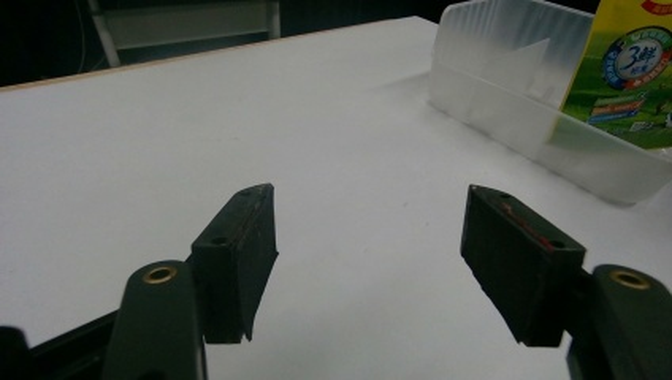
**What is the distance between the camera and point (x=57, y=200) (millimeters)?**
I'd estimate 230 millimeters.

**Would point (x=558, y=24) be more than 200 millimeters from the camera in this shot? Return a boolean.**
true

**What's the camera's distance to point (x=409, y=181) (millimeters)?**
About 273 millimeters.

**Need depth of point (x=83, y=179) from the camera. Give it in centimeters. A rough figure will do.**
Estimated at 25 centimeters.

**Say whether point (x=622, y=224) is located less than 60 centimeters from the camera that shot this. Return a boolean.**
true

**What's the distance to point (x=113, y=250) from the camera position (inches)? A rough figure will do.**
It's roughly 8 inches from the lens.

